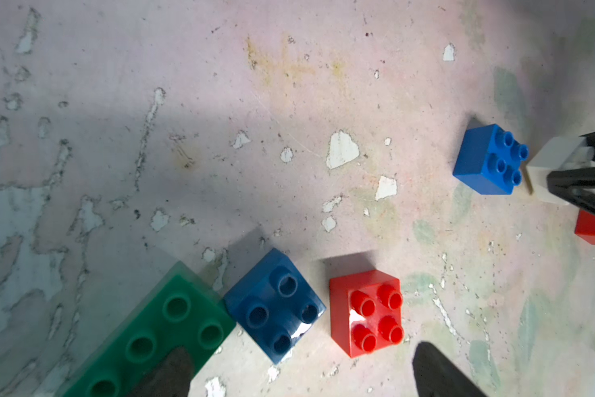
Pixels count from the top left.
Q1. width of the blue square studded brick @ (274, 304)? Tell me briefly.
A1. My estimate is 0.034 m.

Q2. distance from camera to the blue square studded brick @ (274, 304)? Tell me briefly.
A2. The depth is 0.114 m.

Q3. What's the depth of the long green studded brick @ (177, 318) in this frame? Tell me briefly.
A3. Depth: 0.095 m.

